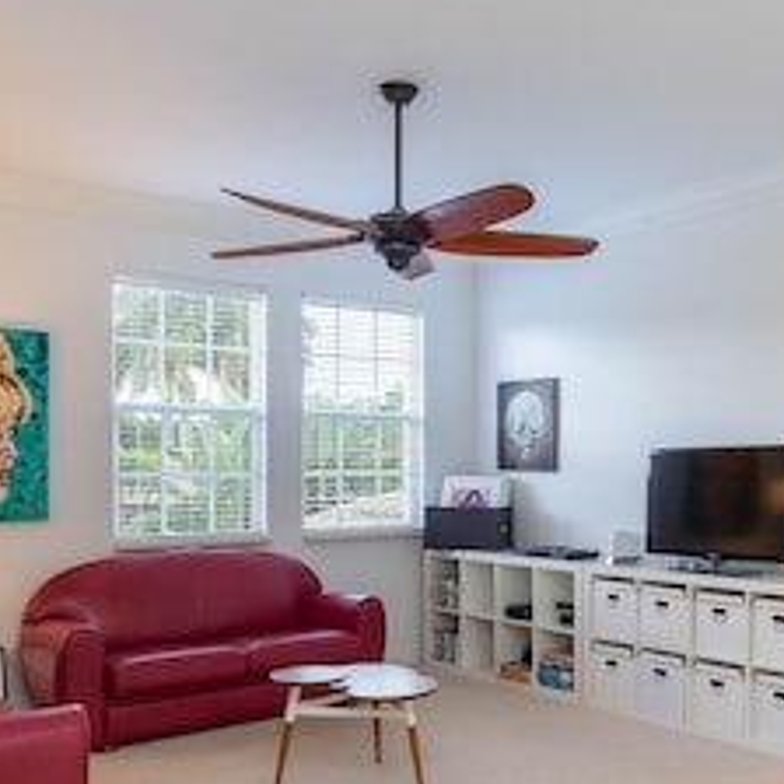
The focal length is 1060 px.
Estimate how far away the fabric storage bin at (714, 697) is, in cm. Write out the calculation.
Opposite edges: (717, 664), (717, 738)
True span ~ 34.3 cm
Apparent span = 738 - 664 = 74 px
Depth = focal length * true span / apparent span = 1060 * 34.3 / 74 = 491.3 cm
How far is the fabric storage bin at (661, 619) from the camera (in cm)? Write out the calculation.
Opposite edges: (664, 584), (664, 652)
True span ~ 32.9 cm
Apparent span = 652 - 584 = 68 px
Depth = focal length * true span / apparent span = 1060 * 32.9 / 68 = 512.9 cm
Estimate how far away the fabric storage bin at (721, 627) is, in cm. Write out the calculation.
Opposite edges: (721, 591), (721, 663)
True span ~ 33.6 cm
Apparent span = 663 - 591 = 72 px
Depth = focal length * true span / apparent span = 1060 * 33.6 / 72 = 494.7 cm
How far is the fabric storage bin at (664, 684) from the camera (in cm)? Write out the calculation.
Opposite edges: (661, 654), (661, 723)
True span ~ 33.9 cm
Apparent span = 723 - 654 = 69 px
Depth = focal length * true span / apparent span = 1060 * 33.9 / 69 = 520.8 cm
